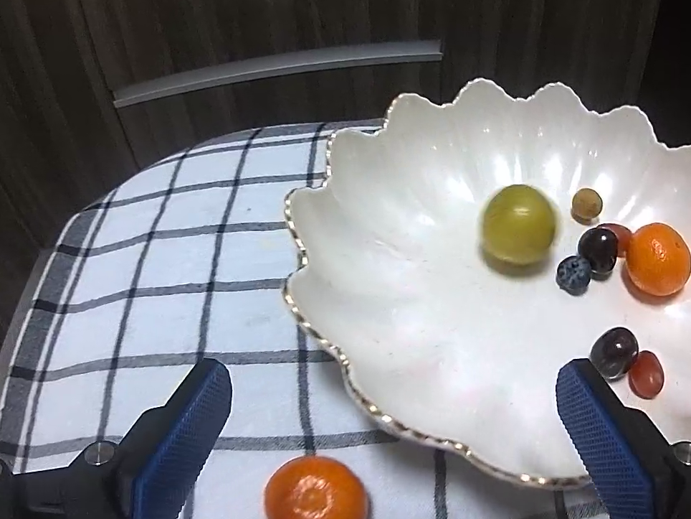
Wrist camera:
After a horizontal flip of the image, would the mandarin @ (317, 502) sit on the left side of the green fruit @ (519, 225)? Answer in JSON.
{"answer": "no"}
If the green fruit @ (519, 225) is towed to the right on screen, is it being pulled toward the mandarin @ (317, 502)? Answer in JSON.
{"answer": "no"}
In standard image coordinates, is the x value of the checked cloth @ (170, 271) greater than half the image width? Answer in JSON.
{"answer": "no"}
To slide the checked cloth @ (170, 271) away from the centre of the photo, which side of it should you push on, right or left? Answer in JSON.
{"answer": "right"}
